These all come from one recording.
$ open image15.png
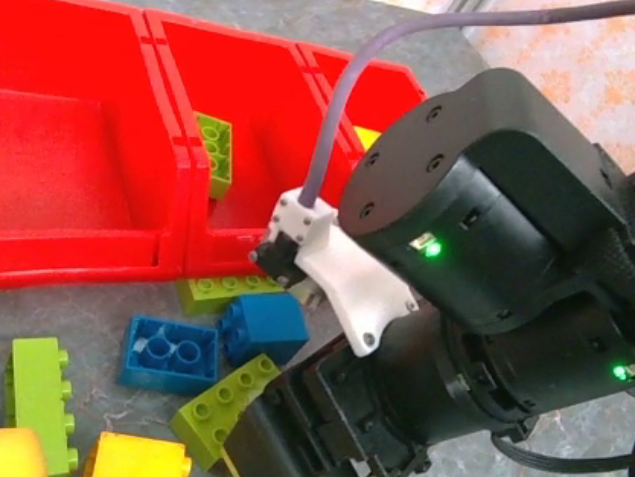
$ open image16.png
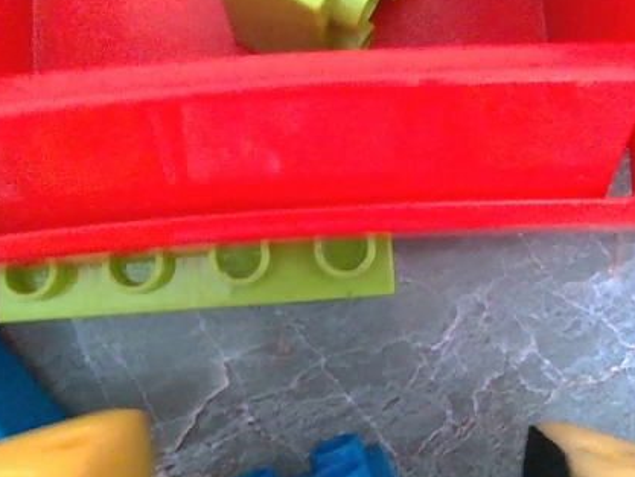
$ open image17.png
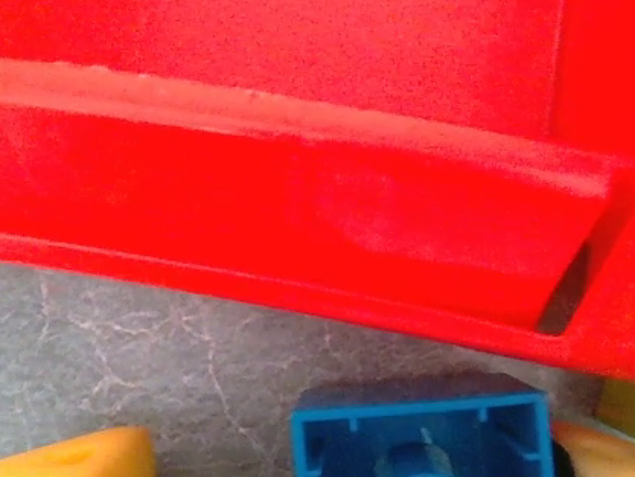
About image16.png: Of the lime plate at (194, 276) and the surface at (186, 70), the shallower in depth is the surface at (186, 70).
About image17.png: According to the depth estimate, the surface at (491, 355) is 9.7 cm from the camera.
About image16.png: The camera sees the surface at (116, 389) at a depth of 11.2 cm.
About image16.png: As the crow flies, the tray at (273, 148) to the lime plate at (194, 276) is 3.2 cm.
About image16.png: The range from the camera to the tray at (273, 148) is 6.8 cm.
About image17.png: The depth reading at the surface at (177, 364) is 9.9 cm.
